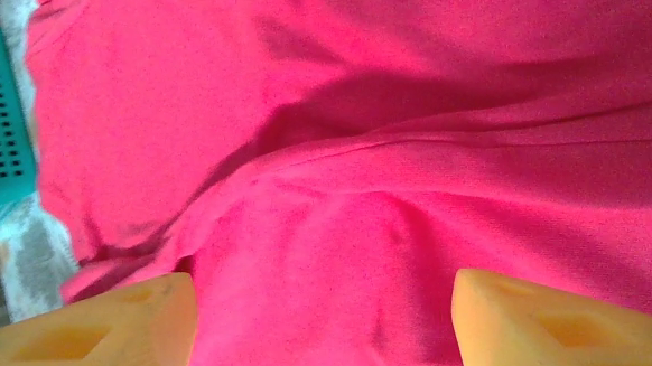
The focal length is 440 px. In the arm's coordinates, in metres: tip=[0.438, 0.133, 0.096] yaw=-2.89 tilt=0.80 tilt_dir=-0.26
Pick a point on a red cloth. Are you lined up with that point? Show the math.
Red cloth: at (336, 81)
Going straight down, the gripper lands at: (473, 211)
Error right in the image ≈ -0.057 m
Error up in the image ≈ 0.047 m
Image right, in the arm's axes = (cos(yaw), sin(yaw)) = (cos(-2.89), sin(-2.89)) = (-0.969, -0.249)
Image up, in the arm's axes = (-sin(yaw), cos(yaw)) = (0.249, -0.969)
Move = error right × image right + error up × image up = -0.057 × (-0.969, -0.249) + 0.047 × (0.249, -0.969) = (0.067, -0.031) m
New position = tip + move = (0.438, 0.133) + (0.067, -0.031) = (0.505, 0.102) m
Length of the move = √(0.067² + (-0.031)²) = 0.074 m
Lined up (within 0.02 m)? 0.074 ≥ 0.02, so no
